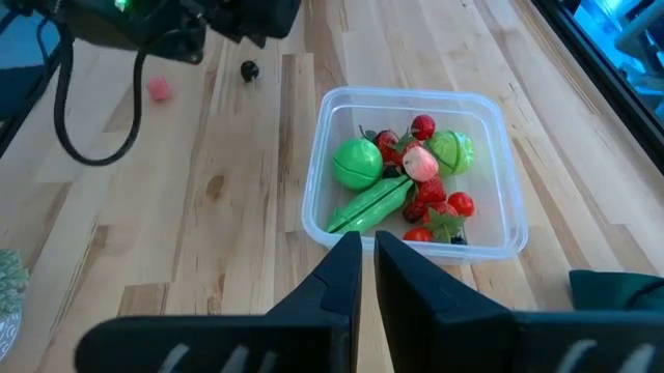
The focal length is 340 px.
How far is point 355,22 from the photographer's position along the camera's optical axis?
586mm

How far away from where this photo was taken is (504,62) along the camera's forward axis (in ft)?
1.700

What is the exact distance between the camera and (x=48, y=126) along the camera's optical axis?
1.477ft

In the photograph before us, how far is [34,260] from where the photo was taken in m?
0.341

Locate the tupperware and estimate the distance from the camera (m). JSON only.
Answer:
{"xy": [498, 115], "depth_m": 0.351}

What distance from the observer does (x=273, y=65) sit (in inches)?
20.46

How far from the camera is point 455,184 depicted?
1.248ft

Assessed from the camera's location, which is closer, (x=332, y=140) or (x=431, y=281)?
(x=431, y=281)

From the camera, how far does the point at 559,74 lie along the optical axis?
502 mm

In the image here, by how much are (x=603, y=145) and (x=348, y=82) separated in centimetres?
34.3

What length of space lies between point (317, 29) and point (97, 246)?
18.05 inches

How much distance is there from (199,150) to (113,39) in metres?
0.198

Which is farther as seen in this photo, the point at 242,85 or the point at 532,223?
the point at 242,85

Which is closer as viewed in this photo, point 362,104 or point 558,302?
point 558,302

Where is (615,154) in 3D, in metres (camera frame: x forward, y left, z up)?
(0.411, -0.349, 0.042)

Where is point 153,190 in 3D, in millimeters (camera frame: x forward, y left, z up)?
(389, 209, -2)

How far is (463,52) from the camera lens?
0.533 metres

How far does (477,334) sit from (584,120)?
0.524m
